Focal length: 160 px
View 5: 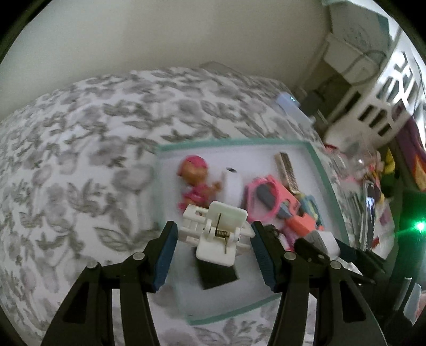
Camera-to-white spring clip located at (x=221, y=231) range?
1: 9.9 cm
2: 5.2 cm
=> 1
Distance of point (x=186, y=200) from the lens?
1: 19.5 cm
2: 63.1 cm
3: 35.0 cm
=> 1
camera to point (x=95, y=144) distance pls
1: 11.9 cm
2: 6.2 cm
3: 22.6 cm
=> 3
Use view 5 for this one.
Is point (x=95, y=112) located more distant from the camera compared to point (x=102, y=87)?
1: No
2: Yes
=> 1
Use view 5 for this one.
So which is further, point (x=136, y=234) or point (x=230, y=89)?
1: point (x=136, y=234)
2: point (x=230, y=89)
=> 2
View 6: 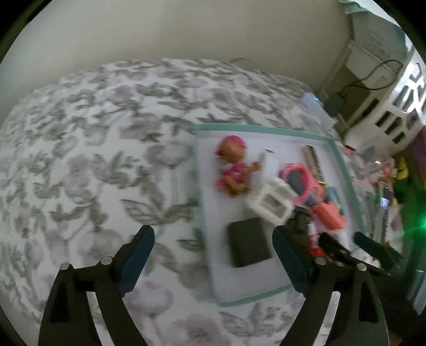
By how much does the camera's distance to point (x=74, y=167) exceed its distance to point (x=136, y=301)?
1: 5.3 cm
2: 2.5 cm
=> 1
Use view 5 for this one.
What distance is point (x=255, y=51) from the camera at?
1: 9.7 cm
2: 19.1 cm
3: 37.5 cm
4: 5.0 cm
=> 3
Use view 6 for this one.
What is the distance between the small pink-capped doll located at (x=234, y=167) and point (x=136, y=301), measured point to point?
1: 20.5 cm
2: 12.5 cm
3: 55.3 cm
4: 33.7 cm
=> 1
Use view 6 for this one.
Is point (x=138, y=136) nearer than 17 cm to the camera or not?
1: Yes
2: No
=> 2
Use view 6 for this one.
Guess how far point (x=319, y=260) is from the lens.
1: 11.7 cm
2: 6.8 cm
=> 2
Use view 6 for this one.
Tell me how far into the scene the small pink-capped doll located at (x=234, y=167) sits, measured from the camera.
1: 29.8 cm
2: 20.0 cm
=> 2
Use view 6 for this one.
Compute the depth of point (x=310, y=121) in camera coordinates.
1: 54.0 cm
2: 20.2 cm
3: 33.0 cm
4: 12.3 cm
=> 3
